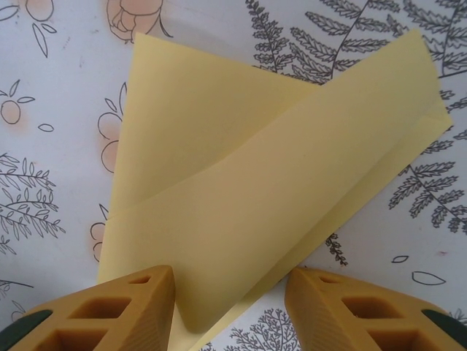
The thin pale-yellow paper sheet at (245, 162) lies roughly 39 millimeters from the fingertips.
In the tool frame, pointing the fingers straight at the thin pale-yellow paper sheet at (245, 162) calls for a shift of 3 millimeters to the right and 39 millimeters up.
